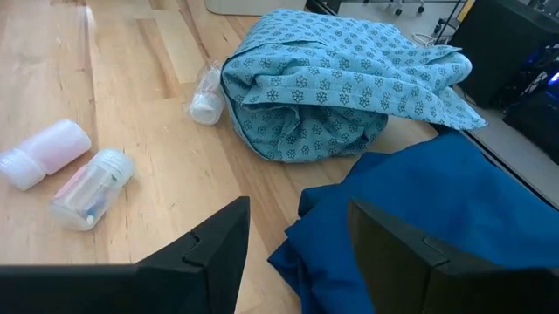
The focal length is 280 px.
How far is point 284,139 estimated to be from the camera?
26.4 centimetres

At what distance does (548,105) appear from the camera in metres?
1.722

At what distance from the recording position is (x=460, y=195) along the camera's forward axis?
8.72 inches

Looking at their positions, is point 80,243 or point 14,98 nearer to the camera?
point 80,243

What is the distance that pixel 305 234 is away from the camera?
205mm

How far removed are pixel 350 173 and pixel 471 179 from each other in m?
0.097

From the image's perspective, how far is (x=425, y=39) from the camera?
2.697m

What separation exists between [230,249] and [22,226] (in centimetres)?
21.8

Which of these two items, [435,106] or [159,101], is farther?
[159,101]

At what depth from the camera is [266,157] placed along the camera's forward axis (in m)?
0.276

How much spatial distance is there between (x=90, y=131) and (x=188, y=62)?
159 mm

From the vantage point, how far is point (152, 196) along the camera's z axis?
24.0cm

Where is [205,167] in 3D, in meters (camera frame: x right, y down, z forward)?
(-0.068, 0.009, 0.270)

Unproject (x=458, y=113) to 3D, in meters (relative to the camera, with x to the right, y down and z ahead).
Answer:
(0.192, -0.048, 0.299)

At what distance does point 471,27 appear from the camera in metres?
2.009

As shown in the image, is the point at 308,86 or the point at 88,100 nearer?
the point at 308,86

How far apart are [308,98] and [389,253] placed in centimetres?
16.0
